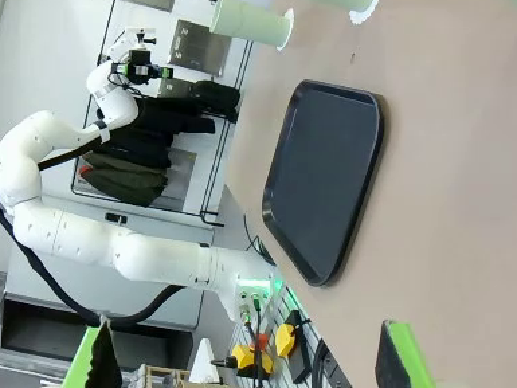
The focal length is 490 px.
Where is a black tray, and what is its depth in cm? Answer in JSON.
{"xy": [329, 144], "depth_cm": 69.1}
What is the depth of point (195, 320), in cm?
509.3
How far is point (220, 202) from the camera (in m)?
4.750
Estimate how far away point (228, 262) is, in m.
1.145
